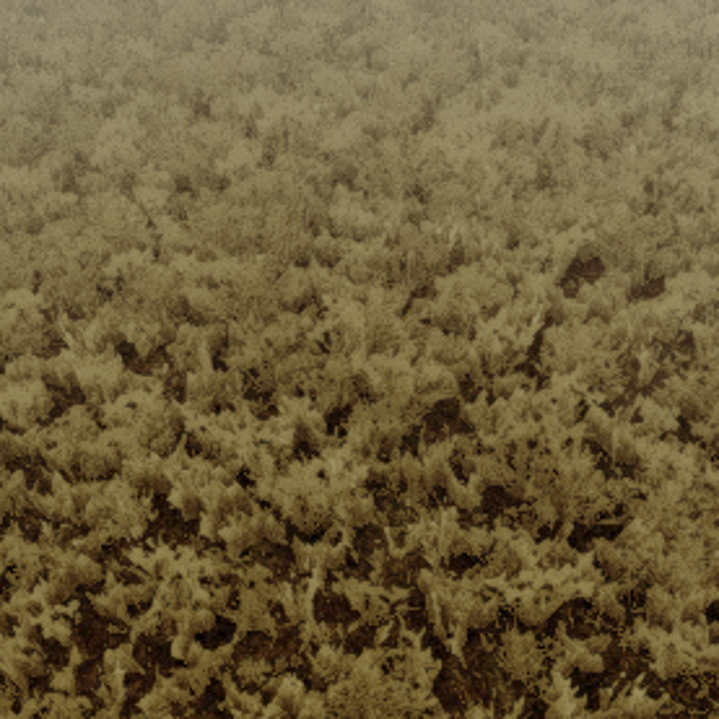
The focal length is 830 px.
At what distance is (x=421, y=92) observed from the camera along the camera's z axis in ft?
33.1

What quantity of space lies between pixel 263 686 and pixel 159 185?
5.74 meters

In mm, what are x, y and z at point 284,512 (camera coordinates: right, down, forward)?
(-533, 1009, 5569)

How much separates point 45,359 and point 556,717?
488 centimetres

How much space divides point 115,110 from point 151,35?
7.82ft

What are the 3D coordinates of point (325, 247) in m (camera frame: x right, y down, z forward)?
(-0.37, -1.09, 8.06)

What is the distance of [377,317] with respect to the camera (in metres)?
6.80

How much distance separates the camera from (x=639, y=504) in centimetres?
564

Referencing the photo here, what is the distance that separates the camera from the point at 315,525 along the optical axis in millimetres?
5744

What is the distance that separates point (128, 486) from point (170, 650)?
3.54 ft

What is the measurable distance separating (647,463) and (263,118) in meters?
6.03

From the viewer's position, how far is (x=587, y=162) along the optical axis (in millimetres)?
8574

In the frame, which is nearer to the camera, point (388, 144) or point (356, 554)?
point (356, 554)

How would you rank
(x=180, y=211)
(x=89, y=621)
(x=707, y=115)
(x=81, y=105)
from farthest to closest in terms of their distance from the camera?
(x=81, y=105) → (x=707, y=115) → (x=180, y=211) → (x=89, y=621)

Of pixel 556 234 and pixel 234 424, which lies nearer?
pixel 234 424

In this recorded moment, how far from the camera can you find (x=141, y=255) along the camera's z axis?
7470 mm

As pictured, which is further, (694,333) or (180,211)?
(180,211)

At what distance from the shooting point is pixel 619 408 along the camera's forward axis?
6.50 m

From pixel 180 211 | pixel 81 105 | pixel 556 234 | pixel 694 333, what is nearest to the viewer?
pixel 694 333

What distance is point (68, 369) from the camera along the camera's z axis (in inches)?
263

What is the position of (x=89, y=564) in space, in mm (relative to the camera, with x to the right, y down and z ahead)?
(-1803, 1354, 5340)

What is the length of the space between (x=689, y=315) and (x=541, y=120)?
2788 millimetres

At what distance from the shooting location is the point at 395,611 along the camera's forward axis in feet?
17.8
